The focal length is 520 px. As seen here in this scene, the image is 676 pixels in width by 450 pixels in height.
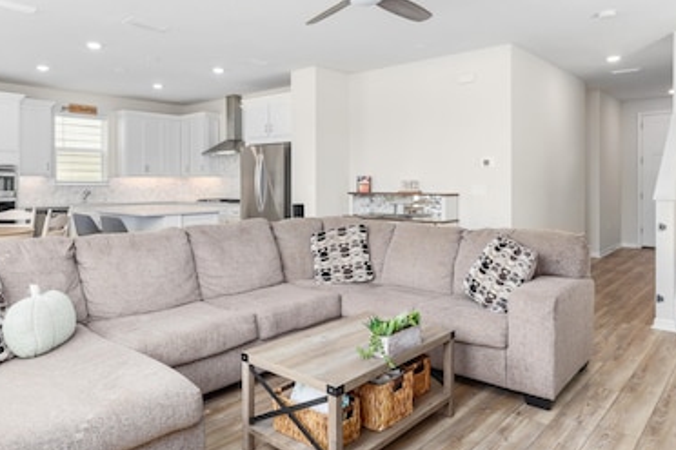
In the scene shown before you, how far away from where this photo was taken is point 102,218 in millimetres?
5644

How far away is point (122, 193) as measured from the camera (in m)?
8.06

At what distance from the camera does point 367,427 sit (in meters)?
2.41

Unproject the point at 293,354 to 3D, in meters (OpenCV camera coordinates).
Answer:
(-0.21, 0.57, 2.34)

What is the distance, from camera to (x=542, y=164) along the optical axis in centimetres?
618

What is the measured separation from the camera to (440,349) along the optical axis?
3171mm

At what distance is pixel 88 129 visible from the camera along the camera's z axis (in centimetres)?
757

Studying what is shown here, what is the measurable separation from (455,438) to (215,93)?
21.3ft

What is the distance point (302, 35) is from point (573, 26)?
2.40 meters

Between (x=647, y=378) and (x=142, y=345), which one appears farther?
(x=647, y=378)

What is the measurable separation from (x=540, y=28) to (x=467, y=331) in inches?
122

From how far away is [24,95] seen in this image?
6.63 metres

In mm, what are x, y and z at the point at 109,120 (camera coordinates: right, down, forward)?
(-3563, -1633, 7763)

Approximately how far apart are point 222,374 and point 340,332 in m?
0.75

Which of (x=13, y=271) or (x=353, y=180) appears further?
(x=353, y=180)

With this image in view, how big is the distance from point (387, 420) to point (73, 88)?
6.93 m

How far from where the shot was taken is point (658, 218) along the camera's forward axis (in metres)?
4.63

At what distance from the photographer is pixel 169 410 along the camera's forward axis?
1.91 m

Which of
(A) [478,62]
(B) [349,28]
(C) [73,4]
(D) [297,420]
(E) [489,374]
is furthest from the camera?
(A) [478,62]

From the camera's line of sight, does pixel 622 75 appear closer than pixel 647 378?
No

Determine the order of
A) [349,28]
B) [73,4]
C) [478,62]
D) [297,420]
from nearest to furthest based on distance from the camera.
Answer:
1. [297,420]
2. [73,4]
3. [349,28]
4. [478,62]

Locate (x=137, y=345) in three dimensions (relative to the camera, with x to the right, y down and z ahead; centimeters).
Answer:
(-98, 58, 250)

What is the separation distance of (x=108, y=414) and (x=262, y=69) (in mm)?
5155
